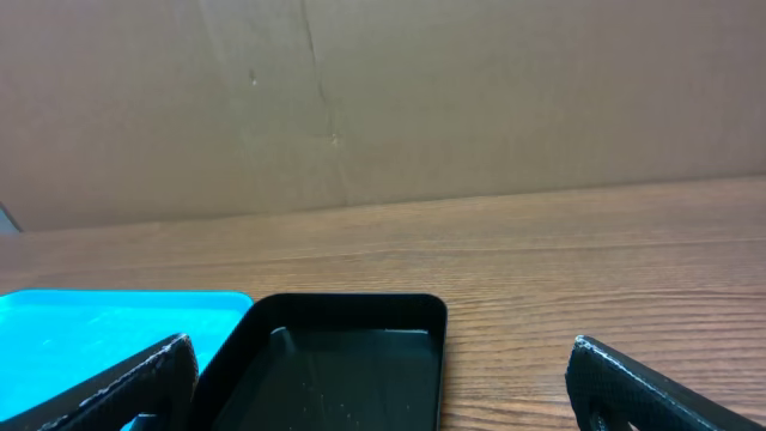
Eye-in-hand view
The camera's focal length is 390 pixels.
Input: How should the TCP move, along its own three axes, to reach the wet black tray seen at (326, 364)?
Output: left: 4.8 cm, down: 19.2 cm, forward: 18.4 cm
